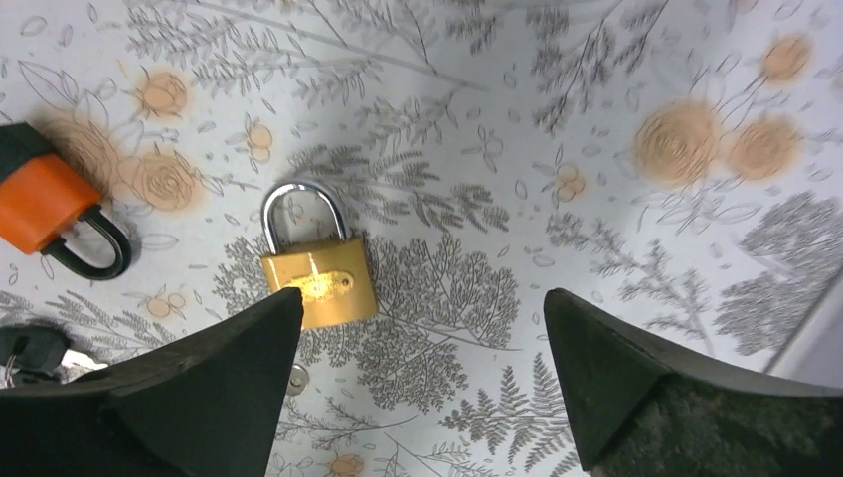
Weighing the brass padlock at pixel (323, 267) against the orange padlock at pixel (48, 198), the one closer to the hand is the brass padlock.
